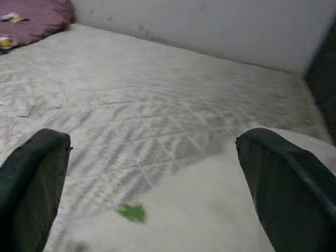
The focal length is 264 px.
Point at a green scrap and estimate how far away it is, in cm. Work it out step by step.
Pixel: (133, 212)
Endpoints: (119, 213), (146, 213)
Size in pixels = 146 - 119 = 27 px
True size ≈ 3.8 cm
Depth = focal length × true size / size in pixels = 264 × 3.8 / 27 = 37.2 cm
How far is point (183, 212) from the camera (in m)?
0.357
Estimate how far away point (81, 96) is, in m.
0.850
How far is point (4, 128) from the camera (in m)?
0.681
